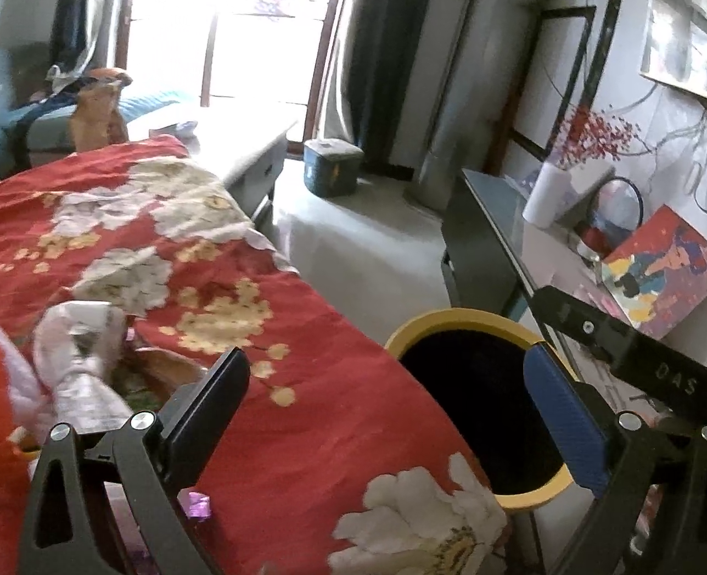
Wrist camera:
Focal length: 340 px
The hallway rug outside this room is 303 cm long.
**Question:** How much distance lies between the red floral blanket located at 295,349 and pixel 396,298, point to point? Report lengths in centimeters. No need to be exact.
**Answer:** 99

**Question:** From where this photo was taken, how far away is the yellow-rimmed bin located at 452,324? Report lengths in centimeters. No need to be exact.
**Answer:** 42

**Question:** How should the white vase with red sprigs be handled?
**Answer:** Grip the vase's body gently and keep it upright so the sprigs don't get knocked or fall out.

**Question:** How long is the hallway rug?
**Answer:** 303 cm

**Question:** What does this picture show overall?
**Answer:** A robot gripper's view of a room with a flowered red cloth, a dark round bin with a yellow rim, and a side table holding a vase and a painting.

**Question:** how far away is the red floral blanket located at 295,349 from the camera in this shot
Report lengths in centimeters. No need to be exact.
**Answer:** 26

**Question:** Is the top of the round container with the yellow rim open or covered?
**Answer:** Open

